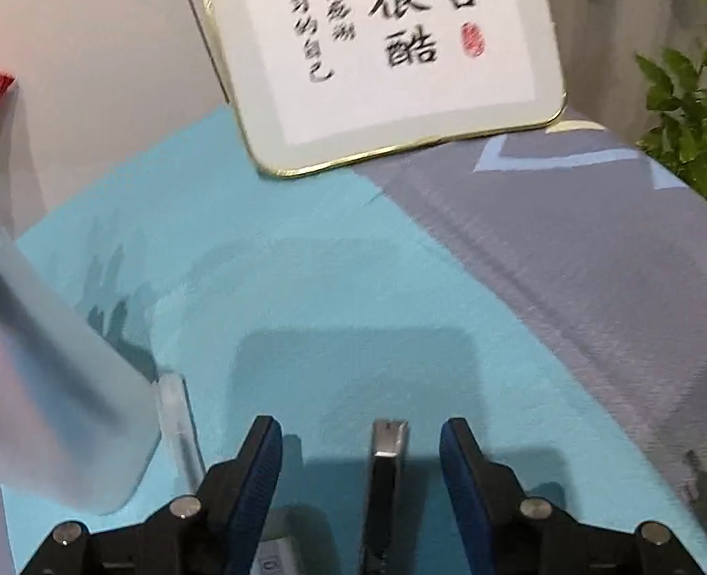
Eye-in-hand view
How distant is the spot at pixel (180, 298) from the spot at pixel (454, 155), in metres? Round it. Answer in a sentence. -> The direct distance between the spot at pixel (454, 155) and the spot at pixel (180, 298) works out to 0.16 metres.
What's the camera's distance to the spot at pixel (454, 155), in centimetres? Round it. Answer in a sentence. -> The distance from the camera to the spot at pixel (454, 155) is 22 centimetres.
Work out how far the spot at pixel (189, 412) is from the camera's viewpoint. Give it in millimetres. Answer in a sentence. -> The camera is separated from the spot at pixel (189, 412) by 149 millimetres.
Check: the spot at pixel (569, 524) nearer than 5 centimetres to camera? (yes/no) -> No
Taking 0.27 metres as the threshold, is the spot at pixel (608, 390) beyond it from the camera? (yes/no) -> No
